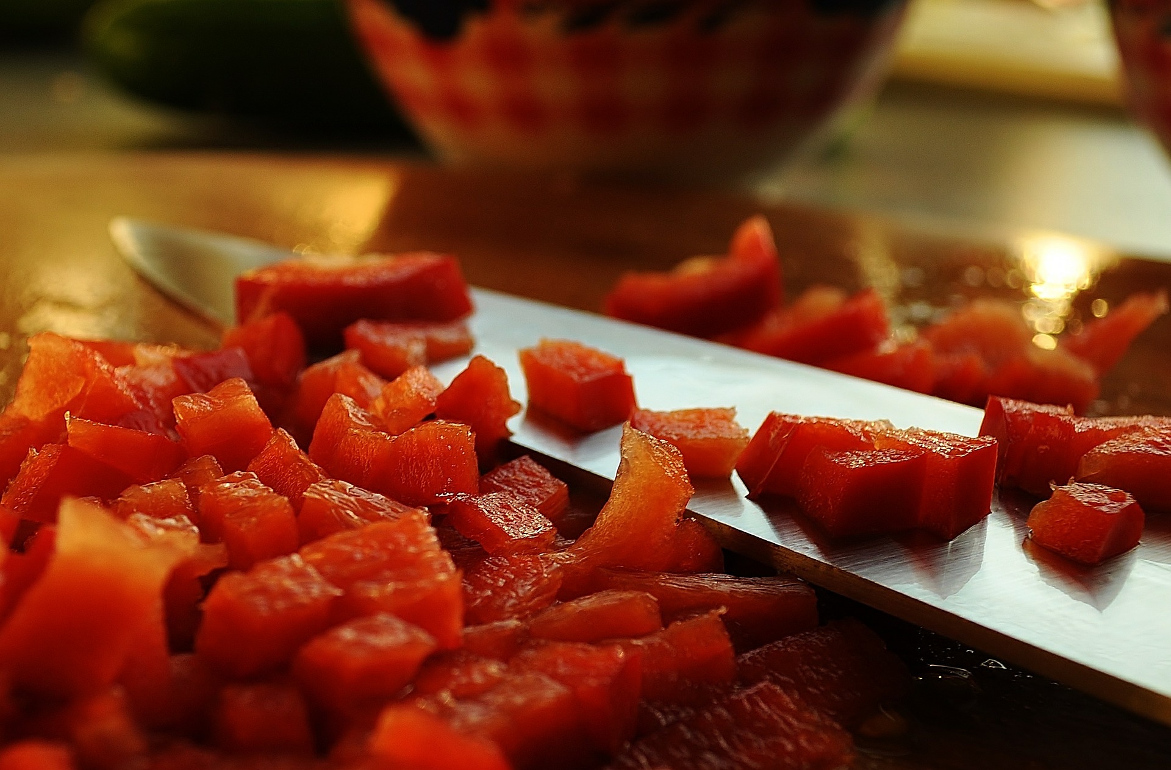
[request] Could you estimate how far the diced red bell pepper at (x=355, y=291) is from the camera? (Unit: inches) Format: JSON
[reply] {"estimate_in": 9.4}
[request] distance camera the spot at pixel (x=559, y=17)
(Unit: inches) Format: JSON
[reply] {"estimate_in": 12.4}
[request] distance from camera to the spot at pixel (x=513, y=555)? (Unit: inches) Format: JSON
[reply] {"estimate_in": 7.3}
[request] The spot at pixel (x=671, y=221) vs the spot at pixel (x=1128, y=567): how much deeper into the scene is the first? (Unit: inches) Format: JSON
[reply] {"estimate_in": 5.1}
